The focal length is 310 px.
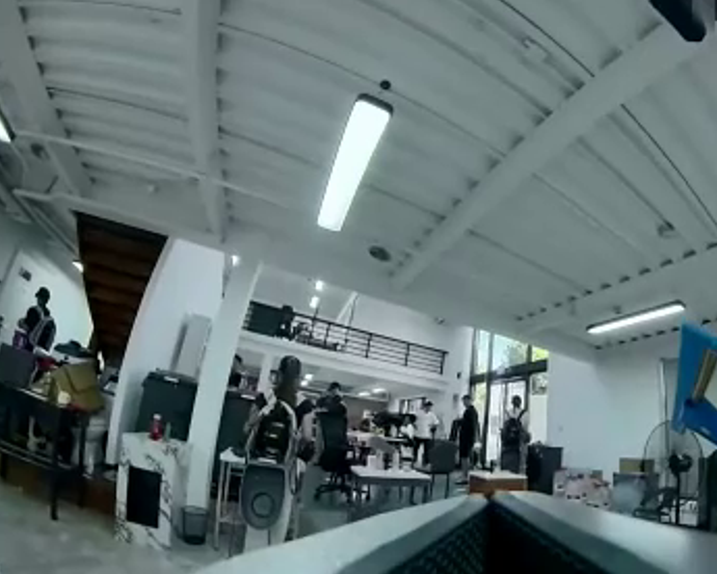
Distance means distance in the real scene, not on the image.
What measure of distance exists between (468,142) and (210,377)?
2.815m

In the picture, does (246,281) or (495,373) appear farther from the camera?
(495,373)

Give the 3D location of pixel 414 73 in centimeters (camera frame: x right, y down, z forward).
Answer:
(22.2, -115.4, 158.3)

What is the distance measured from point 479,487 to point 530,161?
317.8cm

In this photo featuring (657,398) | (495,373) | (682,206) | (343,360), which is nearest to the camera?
(682,206)

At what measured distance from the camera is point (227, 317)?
3.140m

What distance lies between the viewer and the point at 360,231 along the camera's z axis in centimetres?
308.7

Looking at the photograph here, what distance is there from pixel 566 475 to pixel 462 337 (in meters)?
2.972

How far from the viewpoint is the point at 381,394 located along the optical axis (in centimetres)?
592.4

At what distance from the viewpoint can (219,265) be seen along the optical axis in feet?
15.837

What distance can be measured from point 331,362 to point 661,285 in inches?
198.79

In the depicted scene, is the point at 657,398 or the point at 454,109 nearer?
the point at 454,109

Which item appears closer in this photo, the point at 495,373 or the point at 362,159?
the point at 362,159

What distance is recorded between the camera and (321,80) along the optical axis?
5.866 ft

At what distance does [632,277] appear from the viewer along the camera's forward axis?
231.7 cm

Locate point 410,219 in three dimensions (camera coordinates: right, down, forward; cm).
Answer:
(42.5, -58.9, 272.4)

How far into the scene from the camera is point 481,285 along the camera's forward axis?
133.80 inches

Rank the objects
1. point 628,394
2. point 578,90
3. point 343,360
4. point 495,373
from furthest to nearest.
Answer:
point 343,360, point 495,373, point 628,394, point 578,90

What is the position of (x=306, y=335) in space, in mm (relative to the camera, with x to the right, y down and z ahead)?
(-985, 889, 6068)

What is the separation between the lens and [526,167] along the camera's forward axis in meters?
1.620

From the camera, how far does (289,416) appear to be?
2.204 m

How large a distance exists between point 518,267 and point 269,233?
260.3 cm

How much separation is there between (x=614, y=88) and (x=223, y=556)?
3805 millimetres
